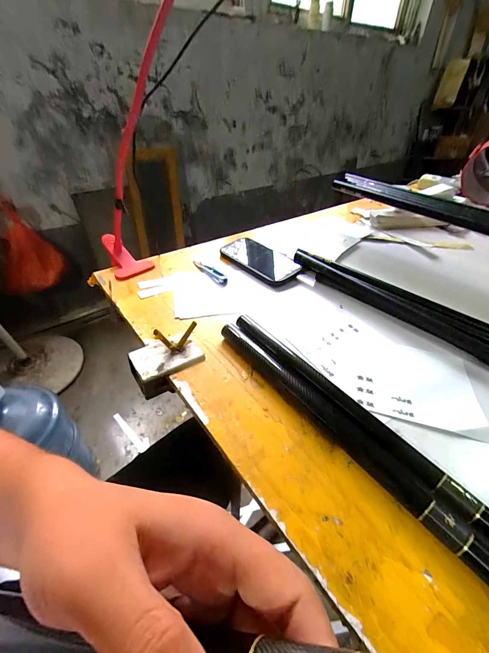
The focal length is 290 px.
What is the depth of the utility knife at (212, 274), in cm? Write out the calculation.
Opposite edges: (193, 261), (227, 283)
Actual size across the line of sight ~ 7.5 cm
Size in pixels = sqrt((227 - 193)**2 + (283 - 261)**2) = 40 px
Depth = focal length * actual size / size in pixels = 290 * 7.5 / 40 = 54.4 cm
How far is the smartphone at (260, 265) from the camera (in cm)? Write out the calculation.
Opposite edges: (230, 242), (293, 279)
Actual size across the line of sight ~ 14.3 cm
Size in pixels = sqrt((293 - 230)**2 + (279 - 242)**2) = 73 px
Depth = focal length * actual size / size in pixels = 290 * 14.3 / 73 = 56.8 cm
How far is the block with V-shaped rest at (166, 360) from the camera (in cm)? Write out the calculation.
Opposite edges: (132, 373), (199, 348)
Actual size across the line of sight ~ 9.1 cm
Size in pixels = sqrt((199 - 132)**2 + (373 - 348)**2) = 72 px
Depth = focal length * actual size / size in pixels = 290 * 9.1 / 72 = 36.7 cm
